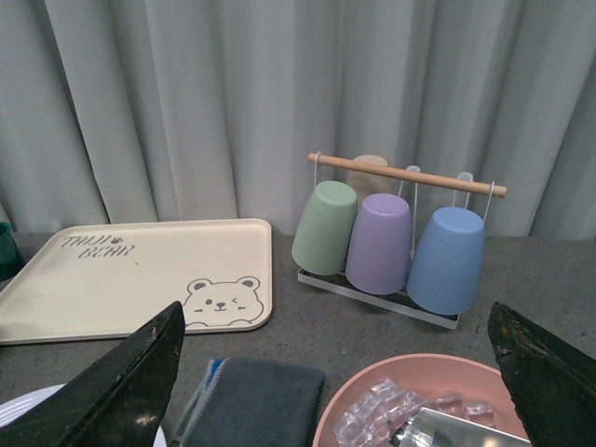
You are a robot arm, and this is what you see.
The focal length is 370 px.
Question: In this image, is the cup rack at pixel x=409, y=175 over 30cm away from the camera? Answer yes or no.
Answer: Yes

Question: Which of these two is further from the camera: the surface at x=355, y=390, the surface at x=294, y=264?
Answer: The surface at x=294, y=264 is further.

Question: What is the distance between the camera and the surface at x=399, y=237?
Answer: 41.4cm.

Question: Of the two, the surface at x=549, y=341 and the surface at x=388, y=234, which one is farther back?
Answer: The surface at x=388, y=234 is more distant.

